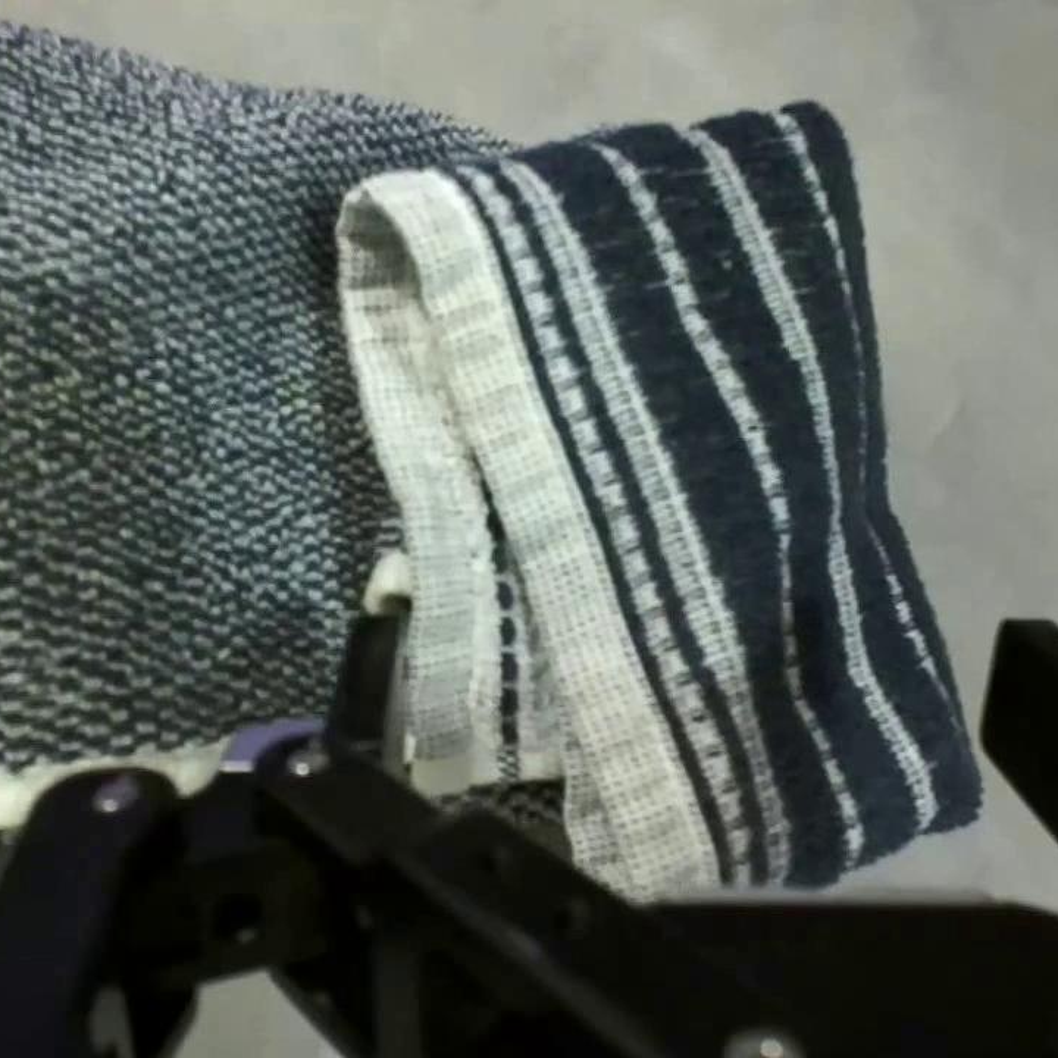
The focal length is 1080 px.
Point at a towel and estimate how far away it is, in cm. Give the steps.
Location: (681, 651)
Opposite edges: (574, 141), (719, 884)
Apparent span = √((719 - 574)² + (884 - 141)²) = 757 px
True span ≈ 12.8 cm
Distance from the camera = focal length × true span / apparent span = 1080 × 12.8 / 757 = 18.3 cm
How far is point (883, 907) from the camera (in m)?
0.096
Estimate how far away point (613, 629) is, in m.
0.173
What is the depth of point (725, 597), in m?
0.177
